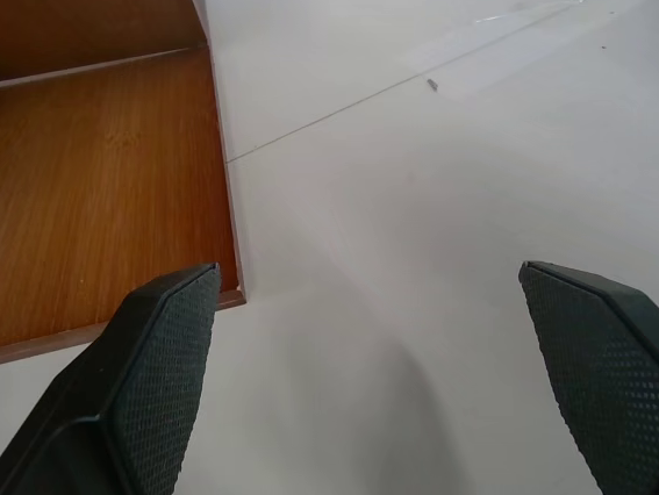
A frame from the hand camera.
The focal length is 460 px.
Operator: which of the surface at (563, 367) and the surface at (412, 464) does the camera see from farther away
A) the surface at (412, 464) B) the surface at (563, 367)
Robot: A
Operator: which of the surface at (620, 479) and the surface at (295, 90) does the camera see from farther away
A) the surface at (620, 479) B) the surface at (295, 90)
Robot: B
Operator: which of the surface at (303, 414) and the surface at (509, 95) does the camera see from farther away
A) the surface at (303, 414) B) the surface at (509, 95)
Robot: B
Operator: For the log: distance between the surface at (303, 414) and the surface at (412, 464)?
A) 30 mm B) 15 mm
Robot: A
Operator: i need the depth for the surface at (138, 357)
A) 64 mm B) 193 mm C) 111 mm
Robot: A
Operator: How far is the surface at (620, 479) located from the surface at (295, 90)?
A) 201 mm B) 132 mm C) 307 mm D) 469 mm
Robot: A
